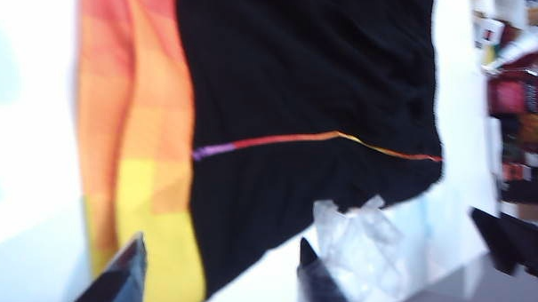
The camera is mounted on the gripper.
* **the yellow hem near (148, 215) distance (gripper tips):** 6.5 cm
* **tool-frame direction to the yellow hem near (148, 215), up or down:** down
